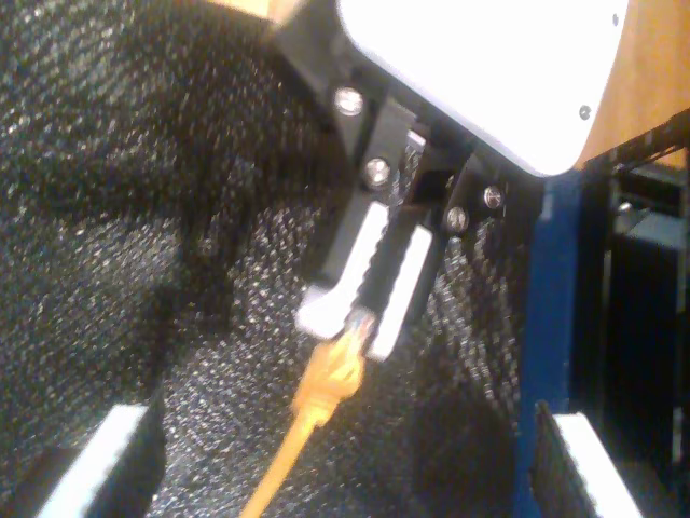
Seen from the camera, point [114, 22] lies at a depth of 472 mm.
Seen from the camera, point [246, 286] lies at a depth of 483 mm.
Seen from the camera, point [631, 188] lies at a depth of 629 mm.
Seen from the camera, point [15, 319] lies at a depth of 430 mm.
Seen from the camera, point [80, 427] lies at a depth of 435 mm.
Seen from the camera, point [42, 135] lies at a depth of 448 mm.
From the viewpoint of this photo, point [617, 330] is 591 mm away.
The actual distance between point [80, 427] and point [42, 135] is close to 197 mm.
